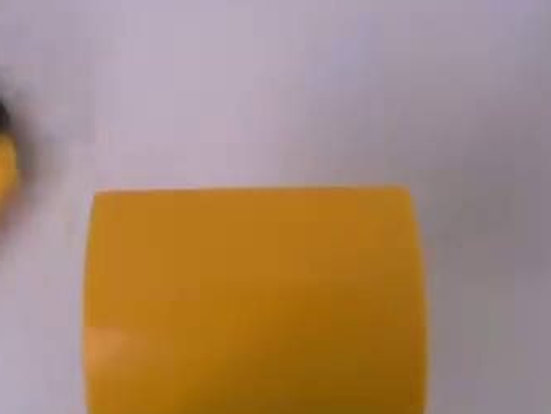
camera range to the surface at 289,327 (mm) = 64
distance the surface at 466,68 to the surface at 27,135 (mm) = 103
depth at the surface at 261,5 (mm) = 144
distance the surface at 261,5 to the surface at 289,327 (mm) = 98
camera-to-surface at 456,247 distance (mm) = 145
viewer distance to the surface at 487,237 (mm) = 144
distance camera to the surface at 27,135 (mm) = 154
